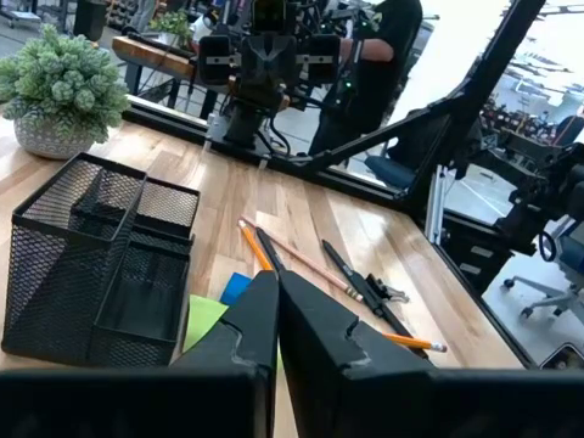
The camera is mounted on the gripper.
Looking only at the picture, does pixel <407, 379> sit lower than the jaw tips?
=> Yes.
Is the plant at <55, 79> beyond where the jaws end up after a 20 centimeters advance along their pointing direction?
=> Yes.
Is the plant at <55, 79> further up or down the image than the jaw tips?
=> Up.
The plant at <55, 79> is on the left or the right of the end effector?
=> Left.
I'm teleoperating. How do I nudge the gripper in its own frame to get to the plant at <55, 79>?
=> 21.9 centimeters left, 5.6 centimeters up, 35.0 centimeters forward.
